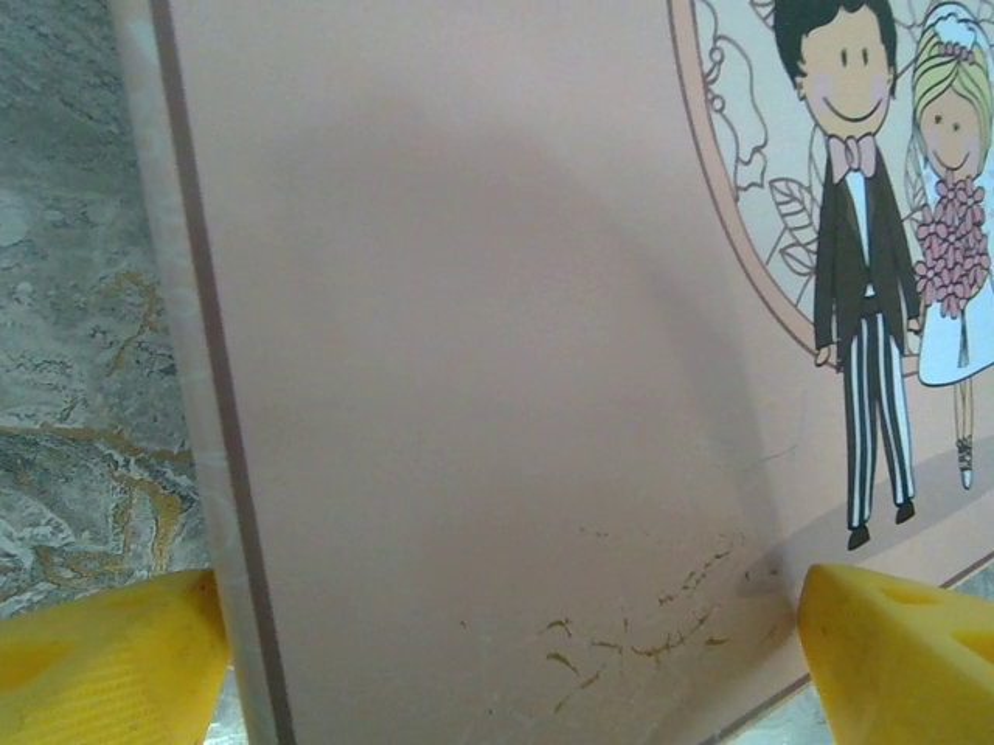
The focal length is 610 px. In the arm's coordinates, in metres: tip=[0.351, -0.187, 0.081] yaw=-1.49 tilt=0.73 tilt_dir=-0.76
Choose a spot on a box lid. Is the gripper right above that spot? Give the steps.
Box lid: pixel (497, 342)
Spot straight below the gripper: (506, 598)
Gap right in the image ≈ -0.013 m
Gap up in the image ≈ 0.037 m
Image right, in the arm's axes = (cos(yaw), sin(yaw)) = (cos(-1.49), sin(-1.49)) = (0.081, -0.997)
Image up, in the arm's axes = (-sin(yaw), cos(yaw)) = (0.997, 0.081)
Move = gap right * image right + gap up * image up = -0.013 * (0.081, -0.997) + 0.037 * (0.997, 0.081) = (0.036, 0.016) m
Target = tip + move = (0.351, -0.187) + (0.036, 0.016) = (0.387, -0.171) m
Length of the move = sqrt(0.036^2 + 0.016^2) = 0.039 m
Lined up (within 0.02 m)? 0.039 >= 0.02, so no
